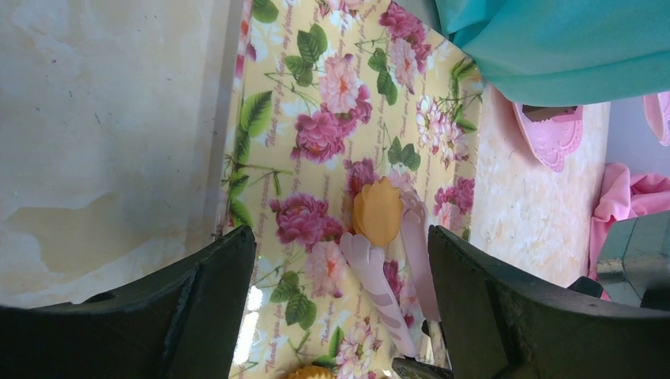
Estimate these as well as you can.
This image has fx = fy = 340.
Query: What distance is the orange snack seen at x=378, y=203 from the robot's fingertips? In inches, please. Use a full sentence.
Result: The straight-line distance between the gripper tips and the orange snack seen at x=378, y=203 is 2.2 inches.
Query: please estimate depth for the teal cloth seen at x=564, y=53
In inches, please. Use a full sentence.
Result: The estimated depth of the teal cloth from the camera is 7.5 inches.
Query: Looking at the gripper, is the teal cloth off to its left or its right? Use a full sentence.
Result: The side of the gripper that the teal cloth is on is the right.
